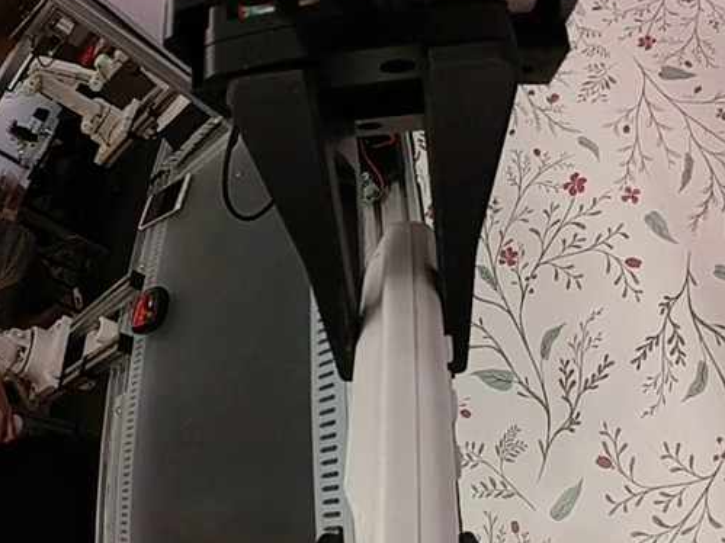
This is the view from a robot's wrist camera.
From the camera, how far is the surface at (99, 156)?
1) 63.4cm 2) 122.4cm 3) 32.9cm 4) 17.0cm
2

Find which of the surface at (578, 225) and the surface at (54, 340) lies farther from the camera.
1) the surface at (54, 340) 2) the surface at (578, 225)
1

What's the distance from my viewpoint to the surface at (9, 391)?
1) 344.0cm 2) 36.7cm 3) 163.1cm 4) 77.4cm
4

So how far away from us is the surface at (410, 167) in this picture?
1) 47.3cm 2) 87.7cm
1

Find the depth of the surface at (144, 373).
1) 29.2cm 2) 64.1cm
2

